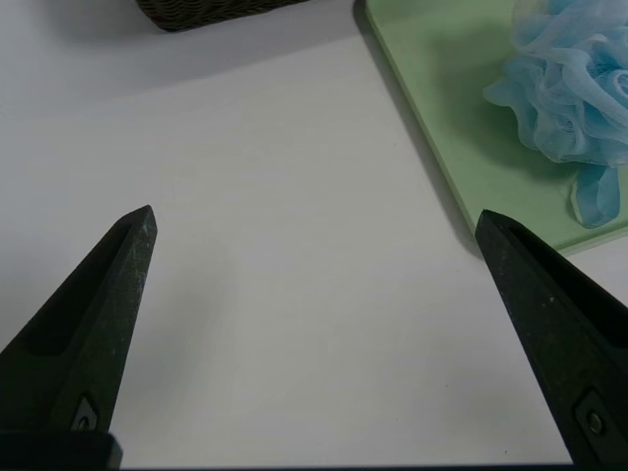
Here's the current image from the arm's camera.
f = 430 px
Tell me the distance from the viewpoint to the point at (146, 114).
Answer:
33.2 centimeters.
What's the camera's distance to the point at (573, 144)?
Answer:
30.1 centimeters.
Compared to the point at (348, 440), how much farther from the lens is the point at (362, 130)?
Answer:
7.3 centimeters.
Along the viewing direction, how far away is the point at (234, 413)?
Answer:
26.8 centimeters.
I'd like to know the distance between the point at (573, 144) and the point at (518, 103).
Answer:
4.7 centimeters.
Not the pixel distance, the real one: how far is the point at (503, 132) from the point at (362, 130)?
Answer:
11.0 centimeters.
The point at (503, 132) is how far from the camera?
Answer:
34.8 centimeters.
What distance separates the point at (518, 103) from the camera?
Answer:
31.9 centimeters.
